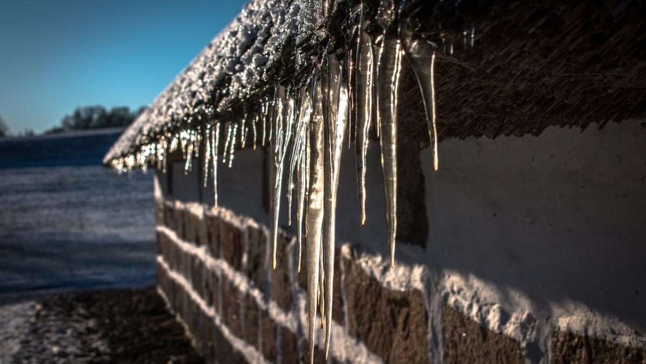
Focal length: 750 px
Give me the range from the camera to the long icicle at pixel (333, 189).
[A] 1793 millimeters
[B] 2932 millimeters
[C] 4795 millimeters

A

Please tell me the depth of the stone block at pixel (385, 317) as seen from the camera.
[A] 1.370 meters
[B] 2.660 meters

B

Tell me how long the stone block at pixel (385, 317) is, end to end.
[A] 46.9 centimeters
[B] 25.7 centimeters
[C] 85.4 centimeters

A

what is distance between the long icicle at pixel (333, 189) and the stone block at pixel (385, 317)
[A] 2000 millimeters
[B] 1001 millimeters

B

